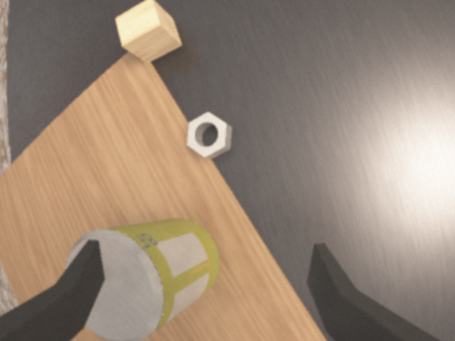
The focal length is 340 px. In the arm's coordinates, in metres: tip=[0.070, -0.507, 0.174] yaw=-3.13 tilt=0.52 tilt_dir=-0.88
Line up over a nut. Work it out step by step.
Nut: at (200, 128)
Spot straight below the gripper: (277, 220)
Error right in the image: about -0.063 m
Error up in the image: about 0.076 m
Image right, in the arm's axes = (cos(yaw), sin(yaw)) = (cos(-3.13), sin(-3.13)) = (-1.000, -0.012)
Image up, in the arm's axes = (-sin(yaw), cos(yaw)) = (0.012, -1.000)
Move = error right * image right + error up * image up = -0.063 * (-1.000, -0.012) + 0.076 * (0.012, -1.000) = (0.064, -0.075) m
Target = tip + move = (0.070, -0.507) + (0.064, -0.075) = (0.134, -0.582) m
Length of the move = sqrt(0.064^2 + (-0.075)^2) = 0.099 m
Lined up already (within 0.02 m)? 0.099 >= 0.02, so no
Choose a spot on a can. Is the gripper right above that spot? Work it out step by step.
Can: at (149, 276)
Spot straight below the gripper: (277, 220)
Error right in the image: about -0.052 m
Error up in the image: about -0.023 m
Image right, in the arm's axes = (cos(yaw), sin(yaw)) = (cos(-3.13), sin(-3.13)) = (-1.000, -0.012)
Image up, in the arm's axes = (-sin(yaw), cos(yaw)) = (0.012, -1.000)
Move = error right * image right + error up * image up = -0.052 * (-1.000, -0.012) + (-0.023) * (0.012, -1.000) = (0.052, 0.024) m
Target = tip + move = (0.070, -0.507) + (0.052, 0.024) = (0.122, -0.483) m
Length of the move = sqrt(0.052^2 + 0.024^2) = 0.057 m
Lined up (within 0.02 m)? 0.057 >= 0.02, so no
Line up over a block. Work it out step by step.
Block: at (148, 32)
Spot straight below the gripper: (277, 220)
Error right in the image: about -0.098 m
Error up in the image: about 0.154 m
Image right, in the arm's axes = (cos(yaw), sin(yaw)) = (cos(-3.13), sin(-3.13)) = (-1.000, -0.012)
Image up, in the arm's axes = (-sin(yaw), cos(yaw)) = (0.012, -1.000)
Move = error right * image right + error up * image up = -0.098 * (-1.000, -0.012) + 0.154 * (0.012, -1.000) = (0.100, -0.153) m
Target = tip + move = (0.070, -0.507) + (0.100, -0.153) = (0.170, -0.660) m
Length of the move = sqrt(0.100^2 + (-0.153)^2) = 0.183 m
Lined up already (within 0.02 m)? 0.183 >= 0.02, so no
